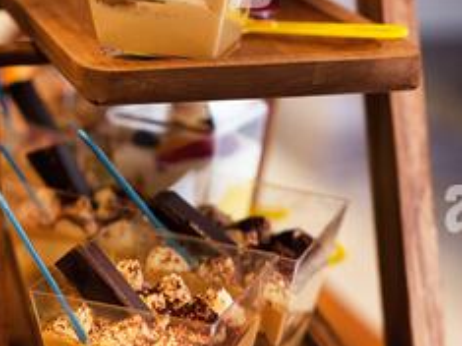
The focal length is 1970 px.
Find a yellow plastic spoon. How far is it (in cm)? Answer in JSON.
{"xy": [325, 30], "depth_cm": 64.0}
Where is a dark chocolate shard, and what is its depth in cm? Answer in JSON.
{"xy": [97, 278], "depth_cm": 61.6}
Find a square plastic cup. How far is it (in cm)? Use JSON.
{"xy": [156, 335], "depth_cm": 60.6}
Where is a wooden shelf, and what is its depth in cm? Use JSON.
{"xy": [191, 77], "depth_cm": 59.3}
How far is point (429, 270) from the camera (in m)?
0.704
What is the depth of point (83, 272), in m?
0.620
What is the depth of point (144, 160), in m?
0.733
